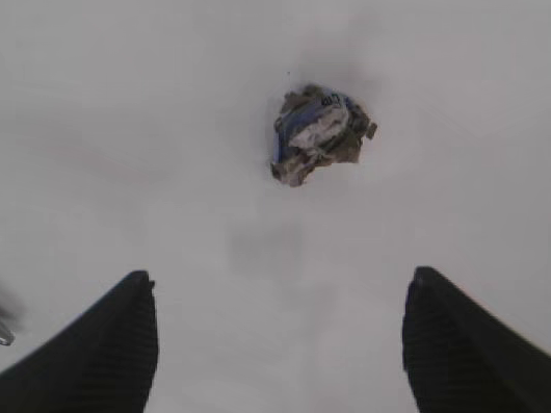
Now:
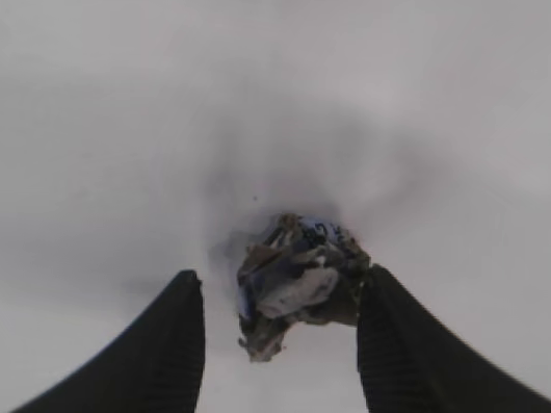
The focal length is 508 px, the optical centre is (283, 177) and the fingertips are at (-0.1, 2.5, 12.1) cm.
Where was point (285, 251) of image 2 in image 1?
[312, 101]
